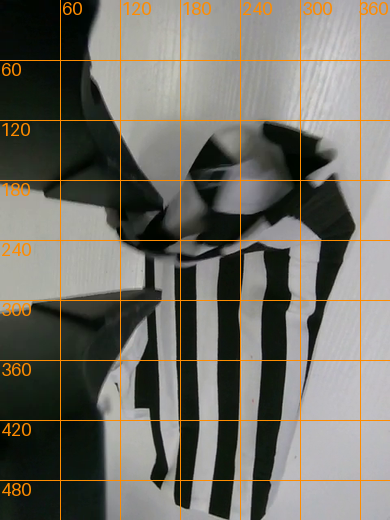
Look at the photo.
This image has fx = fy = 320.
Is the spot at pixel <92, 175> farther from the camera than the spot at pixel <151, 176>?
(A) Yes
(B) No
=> (B)
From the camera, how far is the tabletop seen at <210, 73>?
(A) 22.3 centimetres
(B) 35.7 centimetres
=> (A)
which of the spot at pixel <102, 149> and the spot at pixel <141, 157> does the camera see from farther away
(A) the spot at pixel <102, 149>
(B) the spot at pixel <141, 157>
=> (B)
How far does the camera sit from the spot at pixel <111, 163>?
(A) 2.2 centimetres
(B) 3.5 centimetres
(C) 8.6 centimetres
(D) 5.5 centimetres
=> (C)
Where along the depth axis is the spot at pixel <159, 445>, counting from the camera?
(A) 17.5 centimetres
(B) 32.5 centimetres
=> (B)
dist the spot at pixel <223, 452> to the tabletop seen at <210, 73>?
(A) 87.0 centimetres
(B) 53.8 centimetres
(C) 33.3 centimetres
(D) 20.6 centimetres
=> (C)
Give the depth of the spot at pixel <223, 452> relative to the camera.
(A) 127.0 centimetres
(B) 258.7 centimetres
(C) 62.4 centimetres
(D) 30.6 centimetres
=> (D)
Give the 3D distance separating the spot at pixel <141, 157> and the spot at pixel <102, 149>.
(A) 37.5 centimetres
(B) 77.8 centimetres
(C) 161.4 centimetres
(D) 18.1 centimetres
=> (D)
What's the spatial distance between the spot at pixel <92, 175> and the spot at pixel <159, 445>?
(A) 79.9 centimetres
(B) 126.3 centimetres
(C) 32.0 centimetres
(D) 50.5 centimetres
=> (C)
